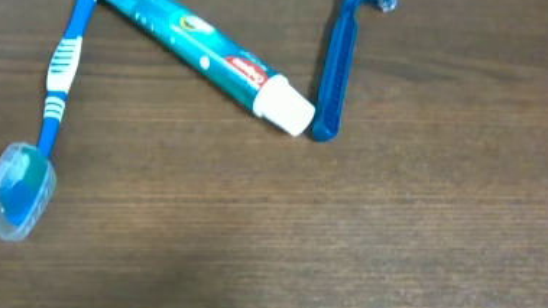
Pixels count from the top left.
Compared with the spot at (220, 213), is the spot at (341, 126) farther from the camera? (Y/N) Y.
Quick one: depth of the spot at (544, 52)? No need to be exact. The spot at (544, 52) sits about 29 centimeters away.
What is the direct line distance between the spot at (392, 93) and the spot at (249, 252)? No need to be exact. approx 12 centimeters
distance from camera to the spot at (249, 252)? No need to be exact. Looks like 20 centimeters.
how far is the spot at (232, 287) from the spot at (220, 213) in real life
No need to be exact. About 3 centimeters apart.
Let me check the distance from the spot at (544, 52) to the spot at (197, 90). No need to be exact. Straight line: 20 centimeters.
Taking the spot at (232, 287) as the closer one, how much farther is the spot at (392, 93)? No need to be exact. Depth difference is 7 centimeters.
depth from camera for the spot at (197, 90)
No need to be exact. It's 24 centimeters away.
